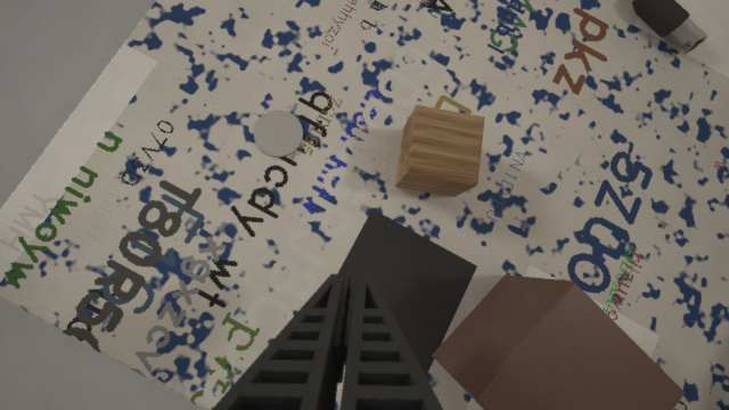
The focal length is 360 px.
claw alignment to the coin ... Left by 1.7 in, then up by 1.1 in.
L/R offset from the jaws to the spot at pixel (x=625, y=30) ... Right by 5.8 in.
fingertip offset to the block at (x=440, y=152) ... Right by 1.3 in, then up by 1.1 in, then forward by 2.4 in.
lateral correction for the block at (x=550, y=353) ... Right.
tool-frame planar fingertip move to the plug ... Right by 6.5 in, then up by 3.1 in.
